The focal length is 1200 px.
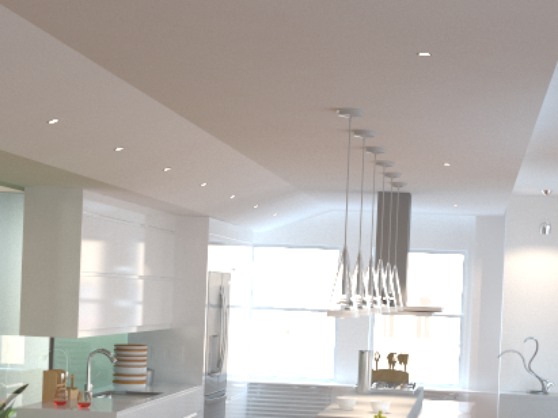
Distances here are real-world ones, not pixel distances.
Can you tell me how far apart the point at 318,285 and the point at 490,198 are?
314 cm

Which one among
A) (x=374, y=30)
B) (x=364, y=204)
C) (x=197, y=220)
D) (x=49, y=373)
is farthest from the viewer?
(x=364, y=204)

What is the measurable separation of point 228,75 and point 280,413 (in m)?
8.19

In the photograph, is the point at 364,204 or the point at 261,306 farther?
the point at 261,306

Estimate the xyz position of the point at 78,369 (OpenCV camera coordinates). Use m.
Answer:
(-1.53, 1.23, 9.28)

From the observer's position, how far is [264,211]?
36.6 feet

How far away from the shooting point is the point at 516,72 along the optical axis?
182 inches

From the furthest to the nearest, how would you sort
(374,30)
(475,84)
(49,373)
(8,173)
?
1. (49,373)
2. (8,173)
3. (475,84)
4. (374,30)

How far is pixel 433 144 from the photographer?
6910mm

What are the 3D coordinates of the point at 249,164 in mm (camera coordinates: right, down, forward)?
(-200, -298, 8398)

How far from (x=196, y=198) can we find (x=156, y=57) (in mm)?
4508

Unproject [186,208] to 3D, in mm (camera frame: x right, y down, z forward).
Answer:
(-716, 1, 9567)

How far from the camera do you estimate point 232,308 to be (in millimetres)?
11585

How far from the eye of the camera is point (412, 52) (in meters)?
4.36

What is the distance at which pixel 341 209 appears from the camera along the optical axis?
12639 mm

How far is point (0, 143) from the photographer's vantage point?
228 inches

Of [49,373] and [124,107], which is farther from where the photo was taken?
[49,373]

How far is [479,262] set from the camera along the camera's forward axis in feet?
41.2

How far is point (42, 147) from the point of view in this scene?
6.11m

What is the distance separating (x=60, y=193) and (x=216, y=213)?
246 centimetres

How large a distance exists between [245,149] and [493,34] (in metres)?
3.79

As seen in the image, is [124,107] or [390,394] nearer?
[124,107]

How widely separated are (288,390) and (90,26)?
9027 millimetres
